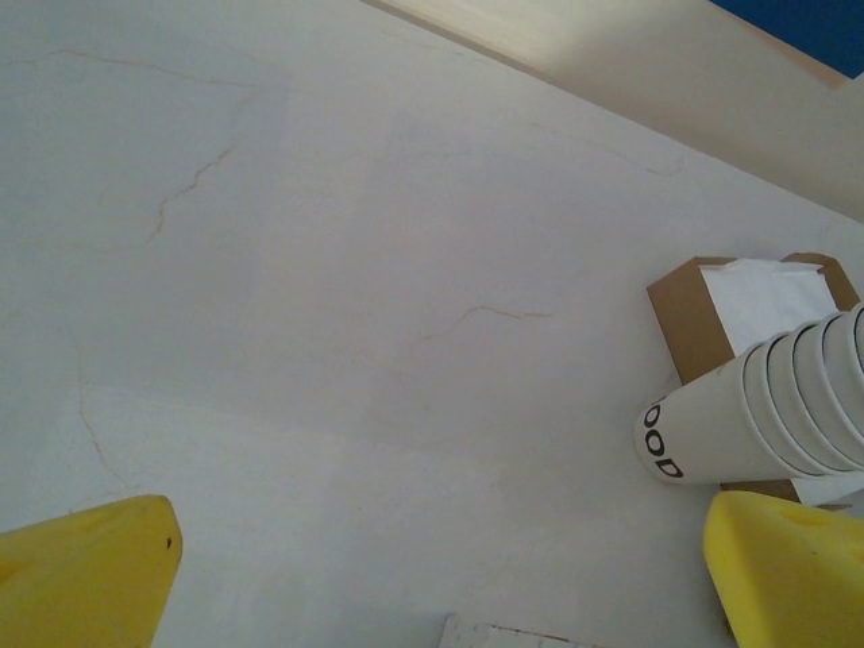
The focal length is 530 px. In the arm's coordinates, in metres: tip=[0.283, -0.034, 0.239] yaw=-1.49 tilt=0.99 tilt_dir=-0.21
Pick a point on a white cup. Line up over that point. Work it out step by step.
White cup: at (694, 438)
Spot straight below the gripper: (272, 574)
Error right in the picture ≈ 0.254 m
Error up in the picture ≈ 0.083 m
Picture right, in the arm's axes = (cos(yaw), sin(yaw)) = (cos(-1.49), sin(-1.49)) = (0.081, -0.997)
Picture up, in the arm's axes = (-sin(yaw), cos(yaw)) = (0.997, 0.081)
Move = error right · picture right + error up · picture up = 0.254 · (0.081, -0.997) + 0.083 · (0.997, 0.081) = (0.103, -0.247) m
New position = tip + move = (0.283, -0.034) + (0.103, -0.247) = (0.386, -0.281) m
Length of the move = √(0.103² + (-0.247)²) = 0.268 m
Lined up to begin with (within 0.02 m)? 0.268 ≥ 0.02, so no
